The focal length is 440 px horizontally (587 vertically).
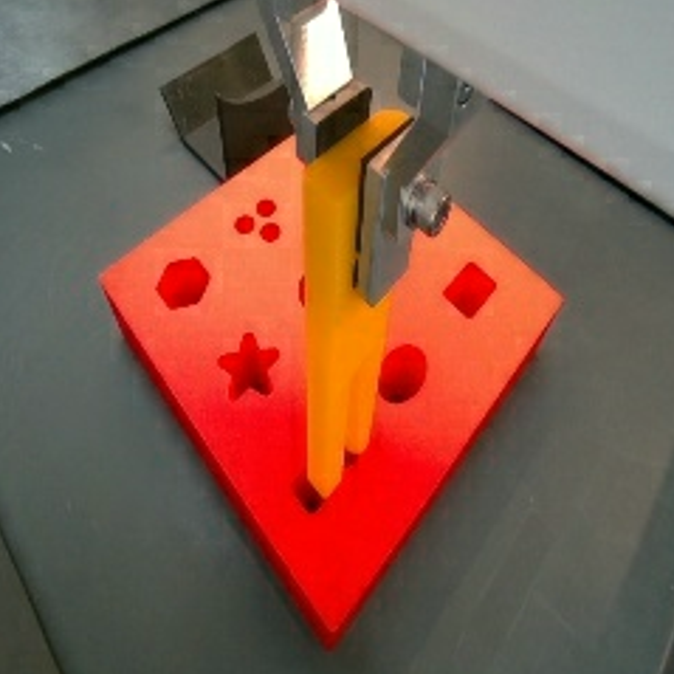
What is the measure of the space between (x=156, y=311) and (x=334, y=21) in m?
0.216

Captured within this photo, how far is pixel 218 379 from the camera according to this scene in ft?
0.872

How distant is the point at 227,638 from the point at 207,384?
0.358ft

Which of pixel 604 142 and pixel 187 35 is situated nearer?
pixel 604 142

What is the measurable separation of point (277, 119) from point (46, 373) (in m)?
0.250

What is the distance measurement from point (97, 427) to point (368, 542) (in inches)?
7.74

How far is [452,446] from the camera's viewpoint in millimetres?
256

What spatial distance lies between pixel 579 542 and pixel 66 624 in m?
0.312

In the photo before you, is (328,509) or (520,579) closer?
(328,509)

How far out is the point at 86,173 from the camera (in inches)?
16.15

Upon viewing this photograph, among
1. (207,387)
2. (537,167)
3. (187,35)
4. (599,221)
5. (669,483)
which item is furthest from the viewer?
(187,35)

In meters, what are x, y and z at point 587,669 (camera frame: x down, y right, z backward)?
(0.142, 0.143, -0.251)

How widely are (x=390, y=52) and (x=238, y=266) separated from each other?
1.127ft

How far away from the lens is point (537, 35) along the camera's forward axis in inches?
2.44

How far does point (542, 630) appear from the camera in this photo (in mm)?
259

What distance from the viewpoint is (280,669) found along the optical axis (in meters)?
0.241

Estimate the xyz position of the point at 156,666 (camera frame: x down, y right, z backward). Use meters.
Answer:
(0.136, -0.099, -0.238)

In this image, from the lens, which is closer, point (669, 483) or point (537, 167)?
point (669, 483)

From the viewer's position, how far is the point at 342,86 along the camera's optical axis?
4.73 inches

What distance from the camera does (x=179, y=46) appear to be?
518 mm

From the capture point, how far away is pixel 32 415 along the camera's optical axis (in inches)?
11.75

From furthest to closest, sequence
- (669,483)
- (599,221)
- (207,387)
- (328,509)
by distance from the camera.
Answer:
1. (599,221)
2. (669,483)
3. (207,387)
4. (328,509)

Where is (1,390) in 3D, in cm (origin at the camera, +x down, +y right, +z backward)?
(2.9, -23.9, -30.6)
